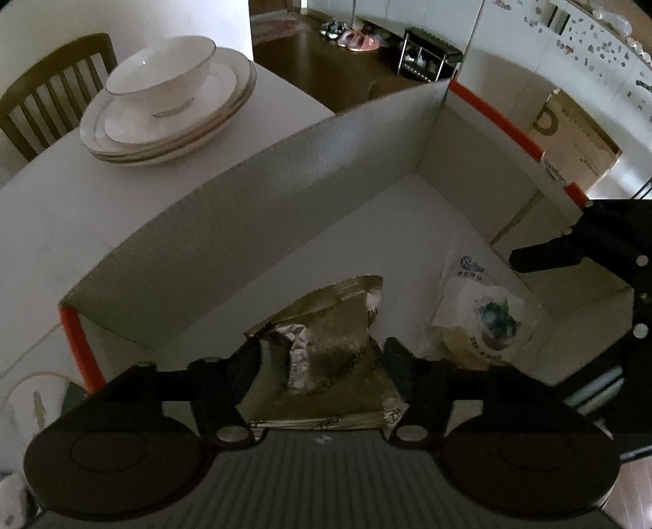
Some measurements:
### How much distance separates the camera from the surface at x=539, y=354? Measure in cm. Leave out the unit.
18.2

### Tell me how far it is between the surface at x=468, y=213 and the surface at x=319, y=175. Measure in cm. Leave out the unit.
13.7

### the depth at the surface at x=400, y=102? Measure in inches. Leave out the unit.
6.4

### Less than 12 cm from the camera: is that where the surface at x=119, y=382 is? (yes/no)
Yes

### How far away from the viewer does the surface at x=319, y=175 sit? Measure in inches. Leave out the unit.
6.7

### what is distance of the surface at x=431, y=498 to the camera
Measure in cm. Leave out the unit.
3.7

